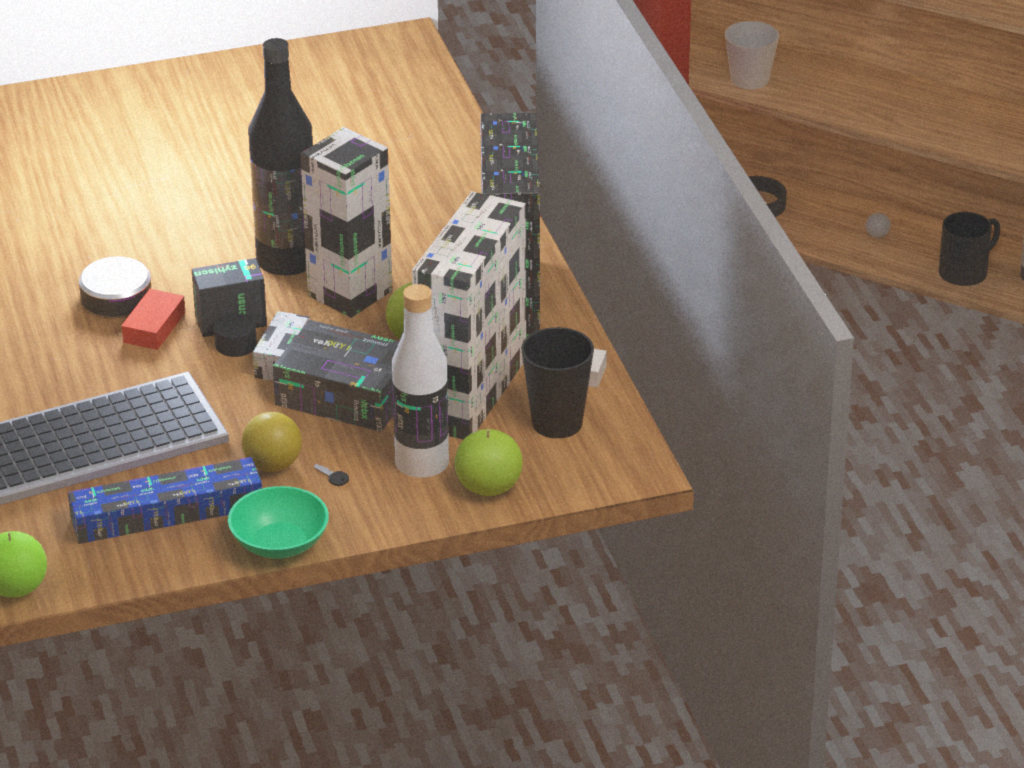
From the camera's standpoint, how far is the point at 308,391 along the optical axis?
12.402ft

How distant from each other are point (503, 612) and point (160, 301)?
0.891 metres

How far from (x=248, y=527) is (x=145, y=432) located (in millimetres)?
204

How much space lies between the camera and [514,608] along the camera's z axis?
15.163 feet

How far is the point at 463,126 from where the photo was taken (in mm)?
4286

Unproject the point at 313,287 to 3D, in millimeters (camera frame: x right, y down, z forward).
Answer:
(-236, -115, 3969)

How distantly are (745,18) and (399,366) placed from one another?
1858mm

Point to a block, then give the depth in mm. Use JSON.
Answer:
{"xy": [153, 319], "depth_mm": 3907}

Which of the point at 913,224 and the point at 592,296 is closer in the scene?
the point at 592,296

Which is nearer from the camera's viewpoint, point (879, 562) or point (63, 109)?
point (63, 109)

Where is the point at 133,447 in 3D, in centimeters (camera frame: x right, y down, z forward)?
(-42.3, 7.1, 372.5)

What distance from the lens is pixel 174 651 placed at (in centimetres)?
455.3

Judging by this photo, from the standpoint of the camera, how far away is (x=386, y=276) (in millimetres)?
3971

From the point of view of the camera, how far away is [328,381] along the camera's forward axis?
375.9cm

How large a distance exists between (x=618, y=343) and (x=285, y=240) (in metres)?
0.647

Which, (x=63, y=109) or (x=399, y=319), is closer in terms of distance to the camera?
(x=399, y=319)

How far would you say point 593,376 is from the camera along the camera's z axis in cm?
382.9

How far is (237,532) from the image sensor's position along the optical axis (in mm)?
3600
